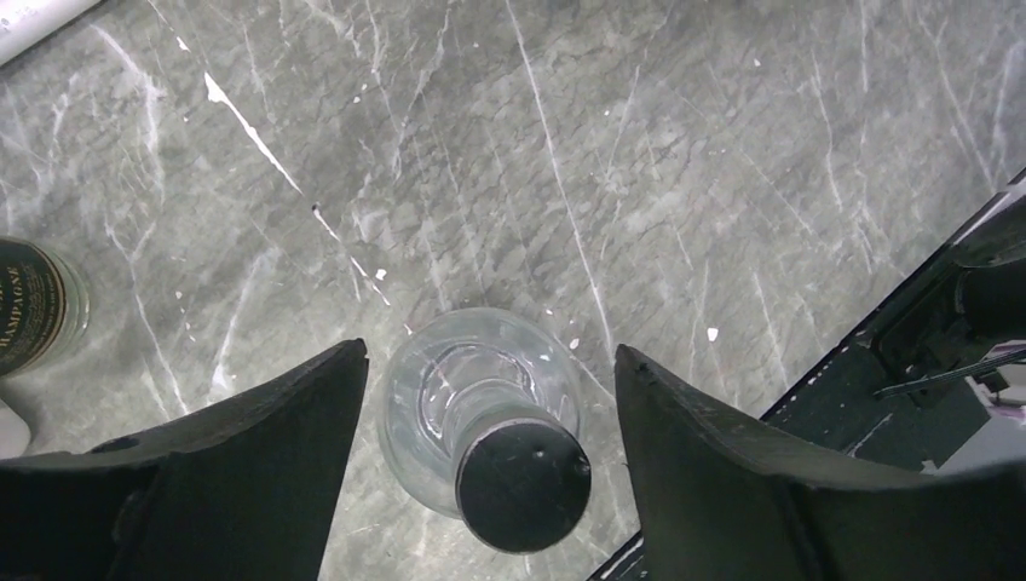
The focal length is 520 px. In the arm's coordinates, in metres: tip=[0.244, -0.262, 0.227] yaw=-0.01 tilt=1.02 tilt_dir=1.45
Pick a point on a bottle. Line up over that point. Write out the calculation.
Bottle: at (44, 297)
Spot straight below the gripper: (449, 357)
Error right in the picture ≈ -0.222 m
Error up in the picture ≈ 0.030 m
Picture right, in the arm's axes = (cos(yaw), sin(yaw)) = (cos(-0.01), sin(-0.01)) = (1.000, -0.010)
Picture up, in the arm's axes = (-sin(yaw), cos(yaw)) = (0.010, 1.000)
Move = error right × picture right + error up × picture up = -0.222 × (1.000, -0.010) + 0.030 × (0.010, 1.000) = (-0.222, 0.032) m
Goal = tip + move = (0.244, -0.262) + (-0.222, 0.032) = (0.022, -0.230) m
Length of the move = √((-0.222)² + 0.032²) = 0.224 m
Already lined up (within 0.02 m)? 0.224 ≥ 0.02, so no
